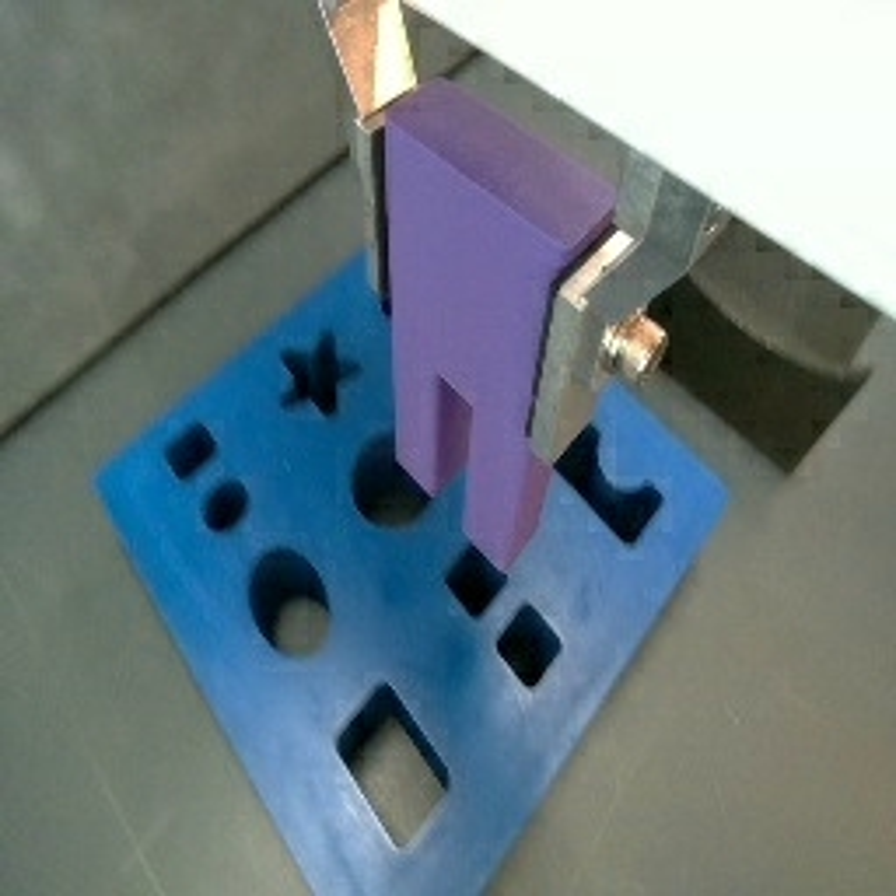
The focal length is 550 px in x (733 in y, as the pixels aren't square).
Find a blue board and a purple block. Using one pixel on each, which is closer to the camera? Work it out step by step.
Blue board: at (243, 498), depth: about 28.3 cm
Purple block: at (488, 215), depth: about 12.9 cm
Depths: 12.9 < 28.3
Answer: purple block
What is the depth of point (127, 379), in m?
0.360
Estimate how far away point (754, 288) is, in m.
0.381
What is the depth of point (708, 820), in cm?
25.8
